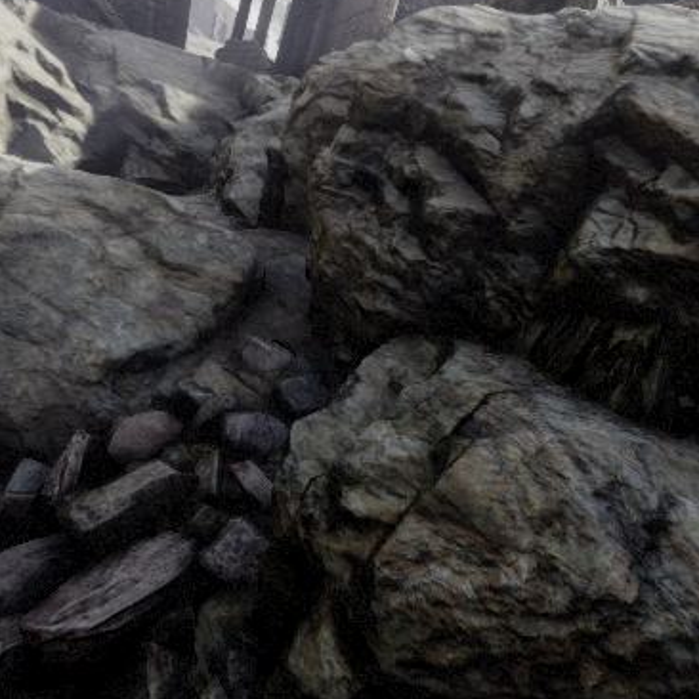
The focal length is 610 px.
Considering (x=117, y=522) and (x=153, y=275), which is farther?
(x=153, y=275)

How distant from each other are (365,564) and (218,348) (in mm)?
4700

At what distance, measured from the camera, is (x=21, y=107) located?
15.2 meters

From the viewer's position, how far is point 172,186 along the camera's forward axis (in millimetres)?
16596

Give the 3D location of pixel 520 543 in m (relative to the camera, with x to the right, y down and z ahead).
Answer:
(0.93, 1.07, 3.23)

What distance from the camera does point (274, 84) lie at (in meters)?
17.6

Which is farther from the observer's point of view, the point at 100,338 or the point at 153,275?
the point at 153,275

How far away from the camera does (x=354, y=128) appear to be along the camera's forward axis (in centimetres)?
721

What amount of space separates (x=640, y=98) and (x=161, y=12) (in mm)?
21600

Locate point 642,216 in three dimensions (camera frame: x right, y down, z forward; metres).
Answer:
(2.20, -0.96, 4.85)

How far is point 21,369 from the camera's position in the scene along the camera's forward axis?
6.70 meters

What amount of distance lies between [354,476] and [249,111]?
16.0 m

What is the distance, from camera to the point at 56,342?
691 centimetres

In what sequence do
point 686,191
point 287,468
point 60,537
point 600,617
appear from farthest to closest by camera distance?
point 60,537 > point 686,191 > point 287,468 > point 600,617

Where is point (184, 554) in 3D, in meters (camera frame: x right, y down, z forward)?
(-1.36, 1.70, 4.79)

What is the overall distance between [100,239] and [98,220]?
0.32 metres

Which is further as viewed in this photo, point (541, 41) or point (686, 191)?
point (541, 41)

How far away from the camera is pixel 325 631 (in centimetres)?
321

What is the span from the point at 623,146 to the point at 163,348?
5127mm

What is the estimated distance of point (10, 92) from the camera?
15.0m

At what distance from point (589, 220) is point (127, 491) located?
4375 mm

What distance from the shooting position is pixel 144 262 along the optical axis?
7.70 m

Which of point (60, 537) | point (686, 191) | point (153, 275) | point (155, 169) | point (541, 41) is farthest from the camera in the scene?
point (155, 169)
